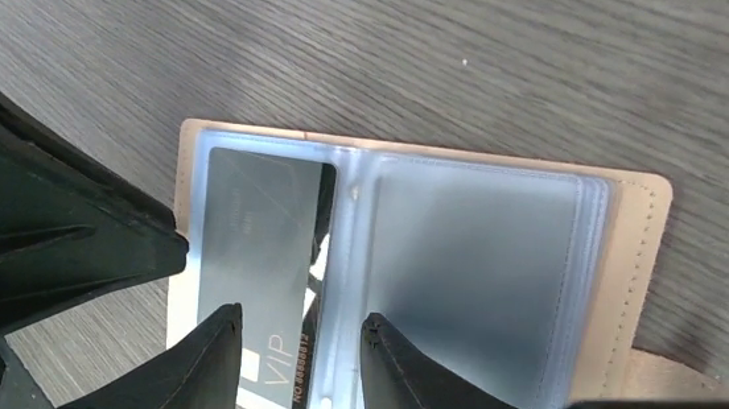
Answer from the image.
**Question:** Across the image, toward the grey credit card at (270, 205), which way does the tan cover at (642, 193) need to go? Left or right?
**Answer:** left

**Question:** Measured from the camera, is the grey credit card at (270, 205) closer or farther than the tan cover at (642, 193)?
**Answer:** farther

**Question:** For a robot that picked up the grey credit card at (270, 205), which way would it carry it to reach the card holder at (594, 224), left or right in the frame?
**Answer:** right

